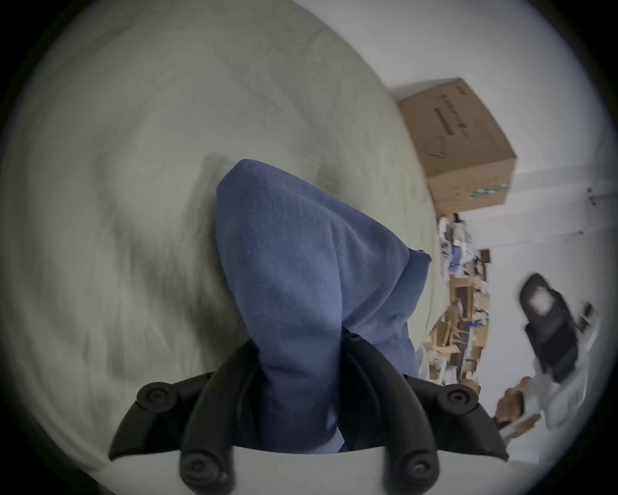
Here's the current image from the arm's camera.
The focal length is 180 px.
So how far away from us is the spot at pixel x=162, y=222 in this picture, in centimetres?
7 centimetres

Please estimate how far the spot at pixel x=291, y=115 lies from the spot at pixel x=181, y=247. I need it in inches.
6 inches

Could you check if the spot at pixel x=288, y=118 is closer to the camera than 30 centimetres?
yes

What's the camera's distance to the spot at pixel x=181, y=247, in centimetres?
8 centimetres

